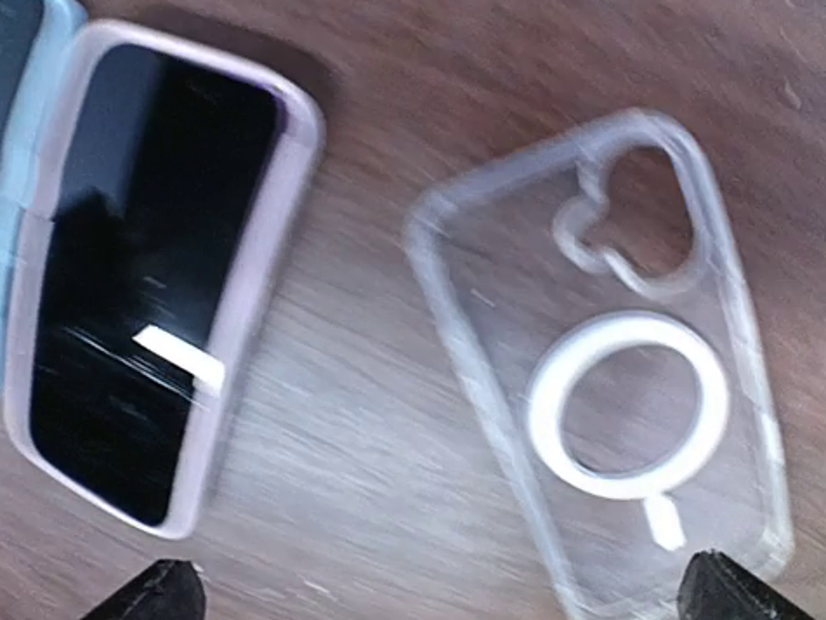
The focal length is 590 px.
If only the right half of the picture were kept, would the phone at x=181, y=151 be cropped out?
yes
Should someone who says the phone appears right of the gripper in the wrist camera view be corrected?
yes
